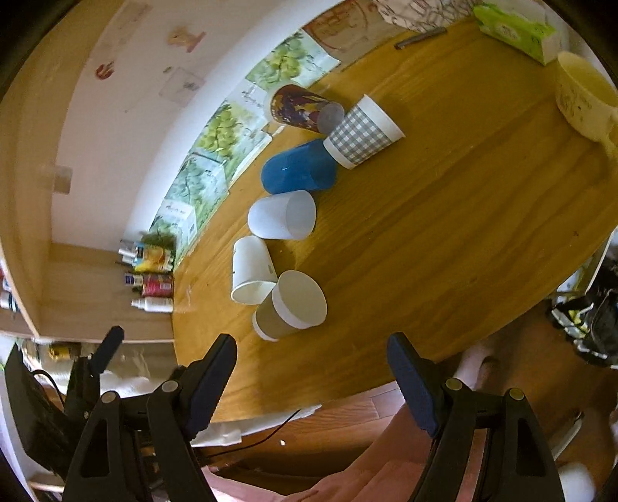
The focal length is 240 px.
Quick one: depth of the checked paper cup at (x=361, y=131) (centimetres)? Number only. 23.2
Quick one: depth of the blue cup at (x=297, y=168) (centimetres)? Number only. 28.1
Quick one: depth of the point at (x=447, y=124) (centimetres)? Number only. 21.9
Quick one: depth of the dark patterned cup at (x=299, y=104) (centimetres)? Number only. 28.7
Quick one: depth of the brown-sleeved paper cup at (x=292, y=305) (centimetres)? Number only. 26.2
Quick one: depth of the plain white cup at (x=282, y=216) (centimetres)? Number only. 28.9
